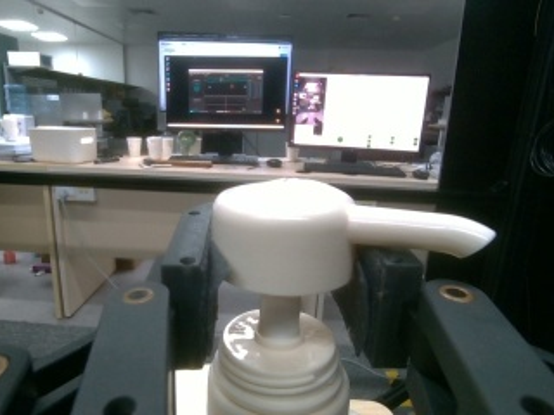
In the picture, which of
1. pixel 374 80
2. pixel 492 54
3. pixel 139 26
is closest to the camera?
pixel 492 54

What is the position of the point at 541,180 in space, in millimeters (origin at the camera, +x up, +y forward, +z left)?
(72, 1074, -704)

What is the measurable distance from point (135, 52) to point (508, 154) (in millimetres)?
4325

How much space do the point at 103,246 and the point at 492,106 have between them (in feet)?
5.05

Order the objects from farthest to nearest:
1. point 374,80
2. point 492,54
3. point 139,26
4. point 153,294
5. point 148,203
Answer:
point 139,26
point 374,80
point 148,203
point 492,54
point 153,294

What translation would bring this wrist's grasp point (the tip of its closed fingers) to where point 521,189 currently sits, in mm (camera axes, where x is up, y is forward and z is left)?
(58, 970, -663)

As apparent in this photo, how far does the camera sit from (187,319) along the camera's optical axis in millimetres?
75

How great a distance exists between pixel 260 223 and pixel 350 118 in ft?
5.96

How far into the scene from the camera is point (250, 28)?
408.0 centimetres

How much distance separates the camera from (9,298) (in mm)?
1822

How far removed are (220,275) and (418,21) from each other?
4624mm

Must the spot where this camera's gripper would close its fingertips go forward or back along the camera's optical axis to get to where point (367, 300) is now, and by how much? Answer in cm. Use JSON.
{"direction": "back", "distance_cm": 3.1}

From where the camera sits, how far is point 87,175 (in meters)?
1.06

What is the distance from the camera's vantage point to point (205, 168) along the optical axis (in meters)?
1.60

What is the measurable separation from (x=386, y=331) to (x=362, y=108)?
1.82 m

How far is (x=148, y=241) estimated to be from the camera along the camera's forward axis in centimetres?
159.1

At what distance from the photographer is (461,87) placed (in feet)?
3.61

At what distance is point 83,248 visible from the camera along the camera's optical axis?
5.326 feet

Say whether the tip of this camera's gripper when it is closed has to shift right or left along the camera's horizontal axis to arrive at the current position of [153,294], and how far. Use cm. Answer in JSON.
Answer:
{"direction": "left", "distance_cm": 2.2}

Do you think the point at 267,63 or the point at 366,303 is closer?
the point at 366,303

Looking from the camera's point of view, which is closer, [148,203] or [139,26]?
[148,203]

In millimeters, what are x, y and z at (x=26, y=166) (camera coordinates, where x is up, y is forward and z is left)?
(132, 1136, 808)

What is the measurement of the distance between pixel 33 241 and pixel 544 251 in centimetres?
191.2

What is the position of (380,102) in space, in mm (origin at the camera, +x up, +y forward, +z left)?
(483, 1784, -469)

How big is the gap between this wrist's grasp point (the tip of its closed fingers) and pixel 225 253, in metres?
0.03

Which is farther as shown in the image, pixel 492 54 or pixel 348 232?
pixel 492 54

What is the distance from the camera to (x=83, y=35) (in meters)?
4.47
